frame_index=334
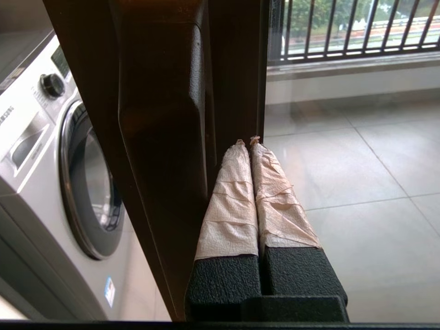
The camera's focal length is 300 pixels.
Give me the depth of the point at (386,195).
1.34 meters
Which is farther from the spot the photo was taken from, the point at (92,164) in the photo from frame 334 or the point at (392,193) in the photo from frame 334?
The point at (392,193) in the photo from frame 334
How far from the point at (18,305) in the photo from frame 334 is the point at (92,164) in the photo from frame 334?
0.36 meters
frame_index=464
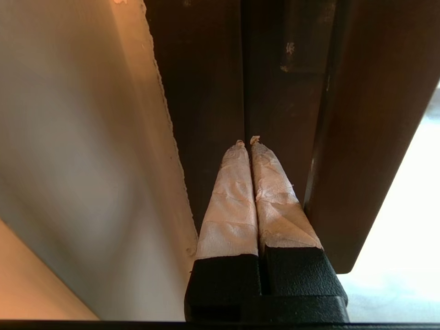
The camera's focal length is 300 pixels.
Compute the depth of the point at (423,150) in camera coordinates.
1.35 meters
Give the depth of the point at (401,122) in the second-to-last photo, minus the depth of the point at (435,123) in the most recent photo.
0.24 meters
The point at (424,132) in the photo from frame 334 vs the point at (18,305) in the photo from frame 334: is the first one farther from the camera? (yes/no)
Yes
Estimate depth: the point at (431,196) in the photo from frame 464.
1.18 meters
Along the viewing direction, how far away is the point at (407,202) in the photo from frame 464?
1.16 meters
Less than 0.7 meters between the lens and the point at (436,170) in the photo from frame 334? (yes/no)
No
